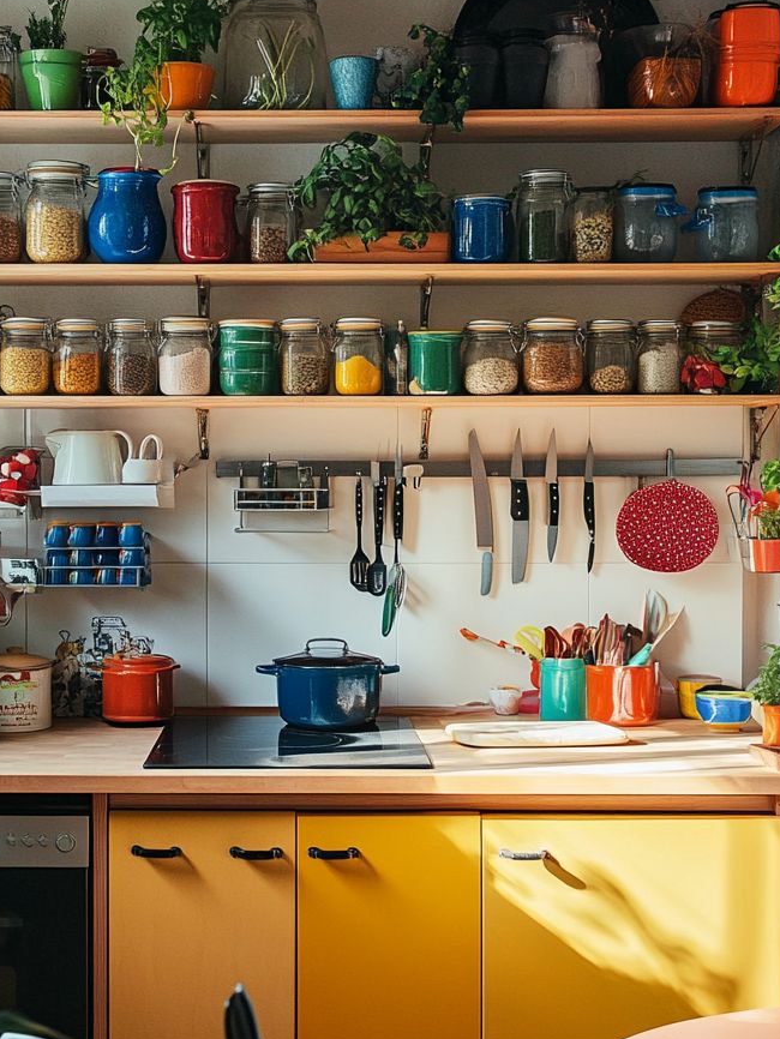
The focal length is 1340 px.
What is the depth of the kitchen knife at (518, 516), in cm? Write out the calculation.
Edge pixels: (520, 430), (519, 583)
Real size across the view ≈ 34.9 cm
Apparent size = √((520 − 519)² + (583 − 430)²) = 153 px
Depth = focal length × real size ÷ apparent size = 1340 × 34.9 ÷ 153 = 305.7 cm
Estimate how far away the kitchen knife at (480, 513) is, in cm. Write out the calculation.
Edge pixels: (475, 431), (489, 596)
Real size across the view ≈ 37.5 cm
Apparent size = √((489 − 475)² + (596 − 431)²) = 166 px
Depth = focal length × real size ÷ apparent size = 1340 × 37.5 ÷ 166 = 302.7 cm
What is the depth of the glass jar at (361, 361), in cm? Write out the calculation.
Edge pixels: (356, 317), (356, 396)
Real size across the view ≈ 16.7 cm
Apparent size = 396 − 317 = 79 px
Depth = focal length × real size ÷ apparent size = 1340 × 16.7 ÷ 79 = 283.3 cm
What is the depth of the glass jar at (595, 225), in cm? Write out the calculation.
Edge pixels: (592, 187), (591, 263)
Real size across the view ≈ 16.2 cm
Apparent size = √((592 − 591)² + (263 − 187)²) = 76 px
Depth = focal length × real size ÷ apparent size = 1340 × 16.2 ÷ 76 = 285.6 cm
